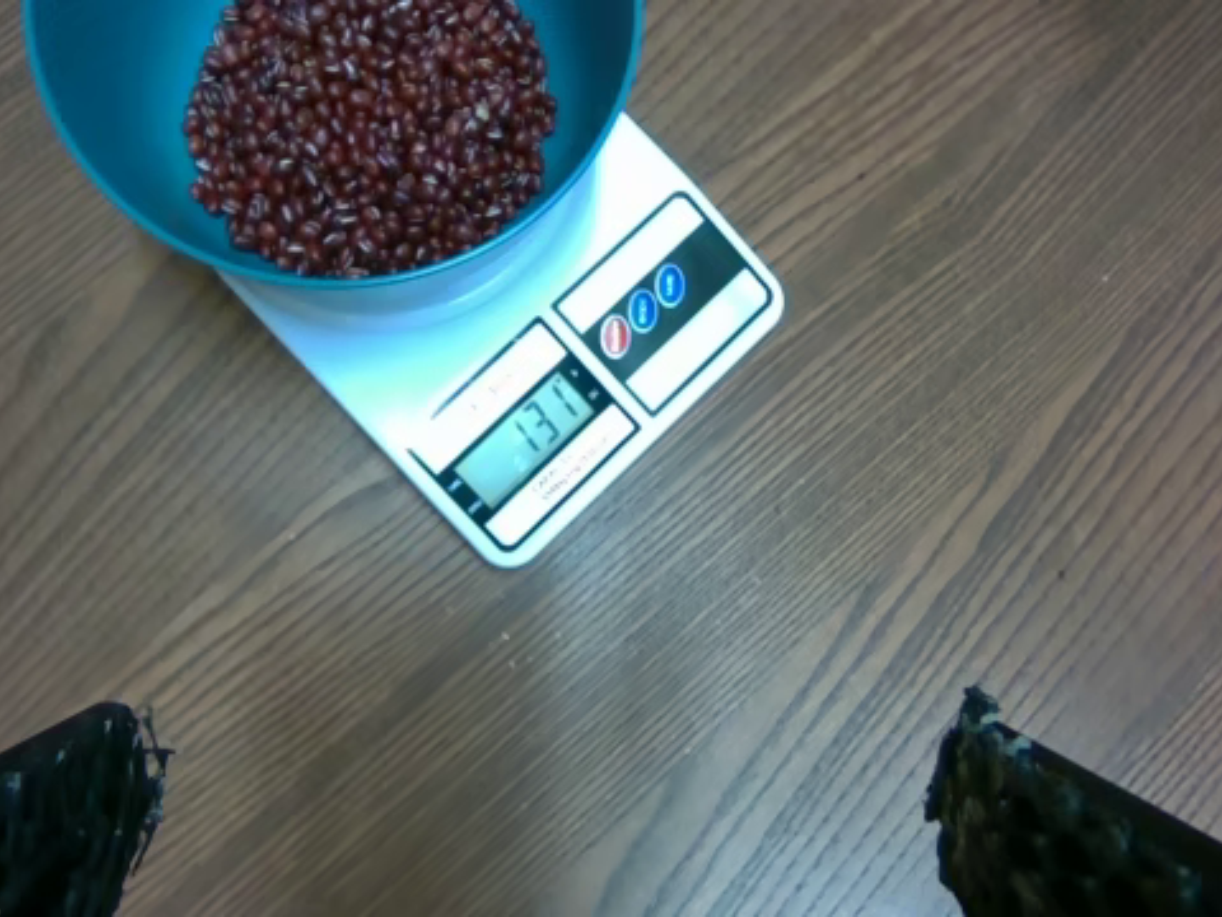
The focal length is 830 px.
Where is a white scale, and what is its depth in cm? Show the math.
Pixel: (512, 368)
Edges: (366, 429), (664, 150)
Size in the image = √((664 - 366)² + (429 - 150)²) = 408 px
Real size ≈ 15.2 cm
Distance from the camera = focal length × real size / size in the image = 830 × 15.2 / 408 = 30.9 cm
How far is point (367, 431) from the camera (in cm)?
29.2
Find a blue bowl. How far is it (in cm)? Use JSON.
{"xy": [118, 49], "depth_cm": 24.8}
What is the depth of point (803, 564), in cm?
31.9
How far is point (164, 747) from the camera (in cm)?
29.5
